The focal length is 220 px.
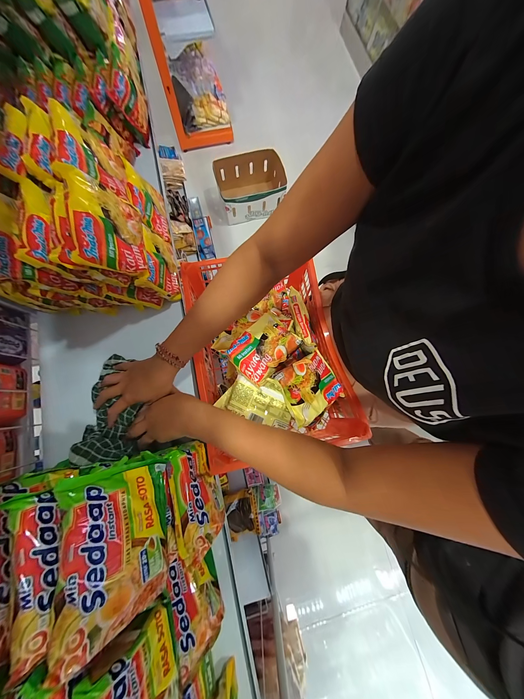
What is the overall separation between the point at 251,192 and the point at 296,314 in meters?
1.51

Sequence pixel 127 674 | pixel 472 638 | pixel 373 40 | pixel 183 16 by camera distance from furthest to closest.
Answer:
pixel 373 40 > pixel 183 16 > pixel 472 638 > pixel 127 674

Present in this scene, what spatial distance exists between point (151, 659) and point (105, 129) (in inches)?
32.07

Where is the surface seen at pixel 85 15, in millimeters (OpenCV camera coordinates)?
(-331, -628, 417)

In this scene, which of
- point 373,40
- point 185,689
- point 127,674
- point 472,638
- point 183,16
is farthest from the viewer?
point 373,40

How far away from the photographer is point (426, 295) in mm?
204

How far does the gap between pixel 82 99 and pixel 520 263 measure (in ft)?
2.49

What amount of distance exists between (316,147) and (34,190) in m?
2.46

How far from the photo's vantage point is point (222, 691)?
297 millimetres

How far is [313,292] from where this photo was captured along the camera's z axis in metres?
0.46

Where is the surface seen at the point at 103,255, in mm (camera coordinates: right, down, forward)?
(-214, -126, 298)

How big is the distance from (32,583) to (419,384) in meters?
0.39

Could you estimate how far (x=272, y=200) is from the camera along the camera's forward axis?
53.48 inches

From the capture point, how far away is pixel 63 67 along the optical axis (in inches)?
18.30

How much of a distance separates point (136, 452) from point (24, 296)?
0.30m

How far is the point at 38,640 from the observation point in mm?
186

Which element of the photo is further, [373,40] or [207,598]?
[373,40]

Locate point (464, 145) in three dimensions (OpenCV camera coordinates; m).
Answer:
(0.135, -0.136, 0.148)

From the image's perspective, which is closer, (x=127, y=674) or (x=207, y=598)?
(x=127, y=674)

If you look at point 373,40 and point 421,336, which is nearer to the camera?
point 421,336

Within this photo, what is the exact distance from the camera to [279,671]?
531 millimetres

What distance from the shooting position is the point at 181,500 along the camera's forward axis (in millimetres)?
281

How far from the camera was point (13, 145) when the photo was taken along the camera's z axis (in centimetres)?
30.7
